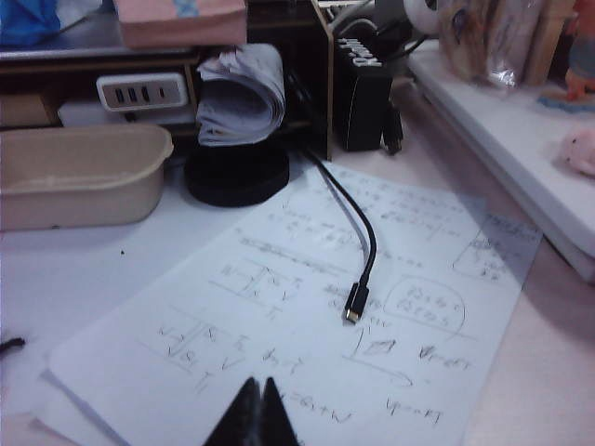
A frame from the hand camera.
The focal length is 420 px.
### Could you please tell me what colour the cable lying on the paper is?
The cable lying on the paper is black.

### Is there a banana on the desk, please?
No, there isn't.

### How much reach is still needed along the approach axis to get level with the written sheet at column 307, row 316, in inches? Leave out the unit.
5.4

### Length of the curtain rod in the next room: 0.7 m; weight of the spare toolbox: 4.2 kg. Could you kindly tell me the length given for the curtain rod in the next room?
The curtain rod in the next room is given as 0.7 m long.

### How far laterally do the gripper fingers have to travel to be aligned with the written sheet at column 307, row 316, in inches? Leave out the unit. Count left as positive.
-0.4

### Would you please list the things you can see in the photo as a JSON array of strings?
["handwritten papers", "black cable", "beige tray", "rolled-up papers", "black round object", "white power strip or hub", "black box with white lettering", "pink box-like object", "shelf", "gripper tip"]

